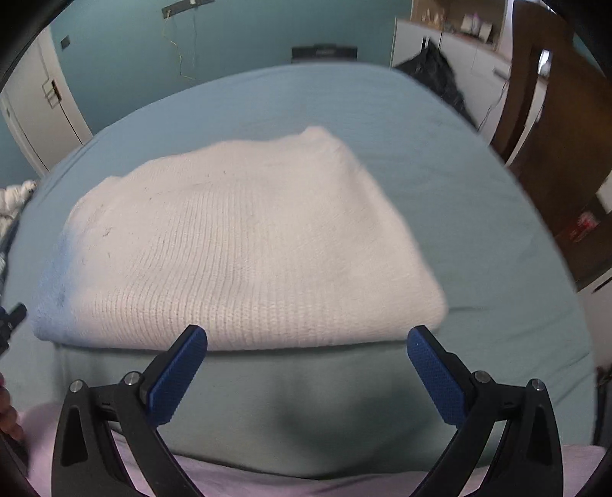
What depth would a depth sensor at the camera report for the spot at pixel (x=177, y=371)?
7.7 cm
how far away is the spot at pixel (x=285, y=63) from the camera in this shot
124.8 cm
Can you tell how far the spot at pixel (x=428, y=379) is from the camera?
8.6 cm
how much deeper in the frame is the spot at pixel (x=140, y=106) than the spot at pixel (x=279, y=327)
102.7 cm
